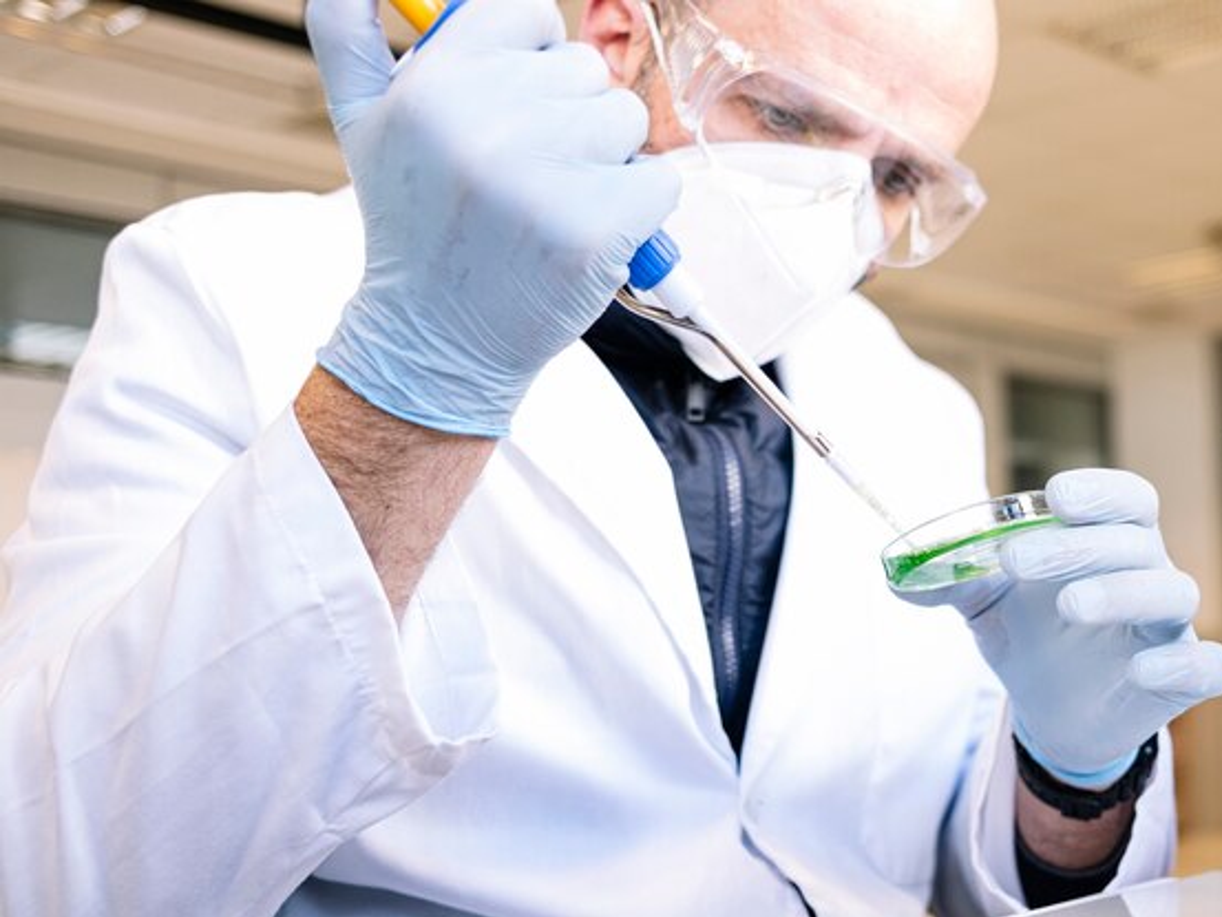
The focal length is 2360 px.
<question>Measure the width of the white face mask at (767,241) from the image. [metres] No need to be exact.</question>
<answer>To grasp the white face mask at (767,241), the gripper must open about 0.1 m.</answer>
